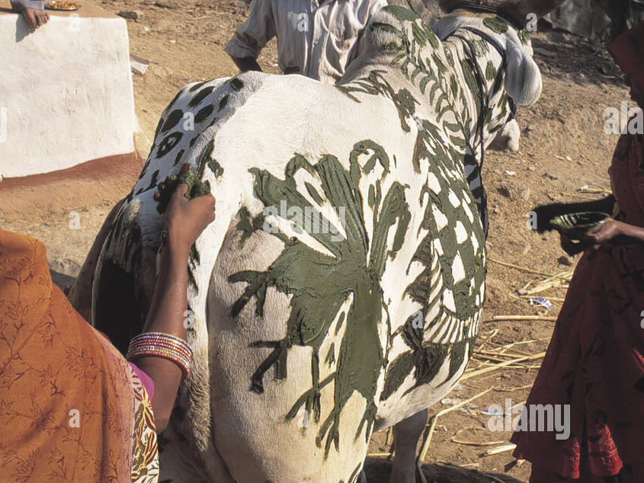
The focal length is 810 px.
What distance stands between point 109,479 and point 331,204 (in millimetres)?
873

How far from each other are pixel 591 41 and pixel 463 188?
28.4 feet

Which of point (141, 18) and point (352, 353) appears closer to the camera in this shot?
point (352, 353)

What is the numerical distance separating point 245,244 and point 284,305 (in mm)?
176

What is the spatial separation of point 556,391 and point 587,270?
0.52 meters

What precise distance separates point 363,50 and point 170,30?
6239mm

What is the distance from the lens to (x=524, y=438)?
3.38 metres

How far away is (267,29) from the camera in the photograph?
4.18 m

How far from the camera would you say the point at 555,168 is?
308 inches

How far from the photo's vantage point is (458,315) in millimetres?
2620

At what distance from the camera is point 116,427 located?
1.61 m

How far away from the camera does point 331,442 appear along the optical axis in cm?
206

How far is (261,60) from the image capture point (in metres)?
8.71

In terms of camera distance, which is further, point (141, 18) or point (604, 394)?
point (141, 18)

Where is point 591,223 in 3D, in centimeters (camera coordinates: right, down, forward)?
(95, -6, 285)

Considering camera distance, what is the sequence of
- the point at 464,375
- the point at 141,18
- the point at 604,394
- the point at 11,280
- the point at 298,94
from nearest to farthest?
the point at 11,280 < the point at 298,94 < the point at 604,394 < the point at 464,375 < the point at 141,18

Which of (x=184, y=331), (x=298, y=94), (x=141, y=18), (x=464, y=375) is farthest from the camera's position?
(x=141, y=18)

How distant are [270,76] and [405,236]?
0.59 m

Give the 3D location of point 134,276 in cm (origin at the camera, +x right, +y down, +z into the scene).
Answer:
(-48, 9, 206)

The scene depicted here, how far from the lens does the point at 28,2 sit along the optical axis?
5415mm

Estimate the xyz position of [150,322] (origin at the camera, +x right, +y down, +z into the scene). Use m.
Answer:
(-0.39, 0.18, 1.80)

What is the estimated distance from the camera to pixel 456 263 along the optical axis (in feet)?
8.57

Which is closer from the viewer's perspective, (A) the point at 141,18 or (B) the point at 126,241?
(B) the point at 126,241
